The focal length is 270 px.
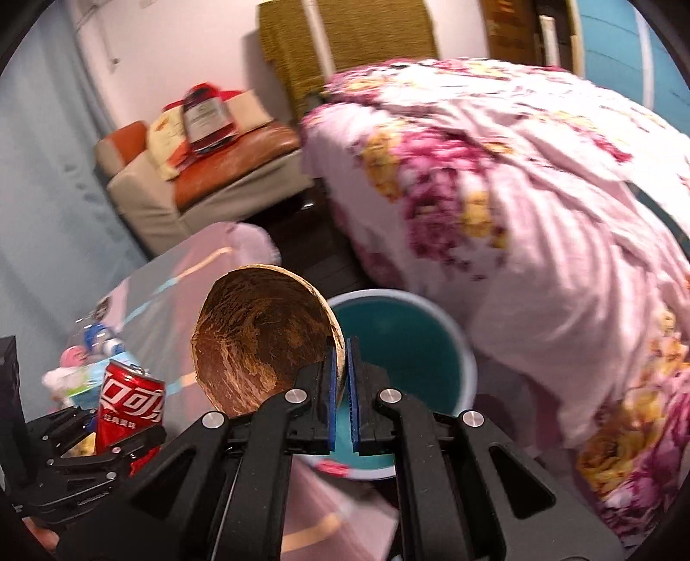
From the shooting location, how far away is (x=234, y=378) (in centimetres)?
15.4

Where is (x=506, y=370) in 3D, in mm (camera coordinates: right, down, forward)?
(216, 120, 284)

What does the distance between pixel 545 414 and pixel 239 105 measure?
173.5cm

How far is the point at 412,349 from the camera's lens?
398 millimetres

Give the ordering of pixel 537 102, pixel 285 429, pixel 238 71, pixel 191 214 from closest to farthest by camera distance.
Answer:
pixel 285 429 < pixel 537 102 < pixel 191 214 < pixel 238 71

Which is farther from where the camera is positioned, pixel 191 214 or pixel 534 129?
pixel 191 214

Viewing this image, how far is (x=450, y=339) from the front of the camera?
0.289 m

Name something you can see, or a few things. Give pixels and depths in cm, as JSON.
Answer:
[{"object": "sofa", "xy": [207, 181], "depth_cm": 100.8}, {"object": "bin", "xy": [401, 341], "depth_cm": 39.7}, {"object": "brown coconut-shell bowl", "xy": [263, 337], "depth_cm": 16.1}, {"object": "floral bed", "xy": [518, 194], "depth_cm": 21.5}]

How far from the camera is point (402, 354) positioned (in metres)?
0.410

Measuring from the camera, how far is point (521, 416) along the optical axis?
268 millimetres

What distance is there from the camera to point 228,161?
1.050 meters

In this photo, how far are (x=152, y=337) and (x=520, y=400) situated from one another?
0.533 metres

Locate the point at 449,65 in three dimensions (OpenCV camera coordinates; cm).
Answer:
(38.9, -77.0, 66.7)

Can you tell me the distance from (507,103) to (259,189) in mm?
1039

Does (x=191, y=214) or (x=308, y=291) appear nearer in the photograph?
(x=308, y=291)

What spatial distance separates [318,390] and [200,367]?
3.89 inches

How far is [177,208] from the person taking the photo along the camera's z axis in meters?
1.019

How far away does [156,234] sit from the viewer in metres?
1.013
